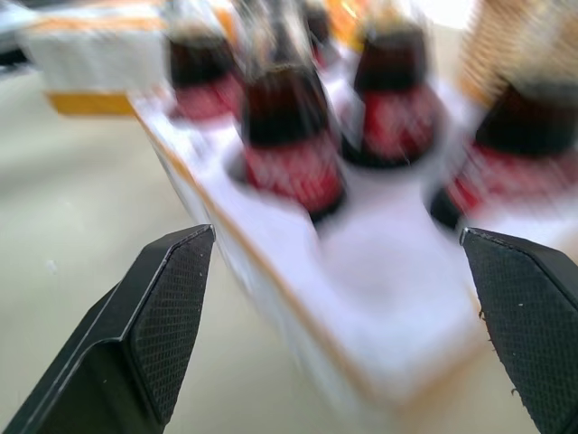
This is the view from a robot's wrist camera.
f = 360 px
Prompt: From where this photo was taken, how far away is the surface at x=260, y=238? No need to be exact. Tell me briefly.
Response: That's 14 centimetres.

Prompt: Is the surface at x=178, y=380 nearer to the camera than the surface at x=469, y=212, or the other way round? Tell me briefly.
Response: The surface at x=178, y=380 is nearer the lens.

Prompt: Quick sanity check: the surface at x=443, y=180 more than 30 centimetres out from the camera? Write 1 for yes and 0 for no.
Response: 0

Prompt: how much further is the surface at x=56, y=54 than the surface at x=478, y=264 from the cam
No need to be exact. Tell me briefly.
Response: Around 31 centimetres deeper.

Prompt: Find the depth of the surface at x=524, y=302. No need to be exact. Tell me briefly.
Response: I'd estimate 7 centimetres.

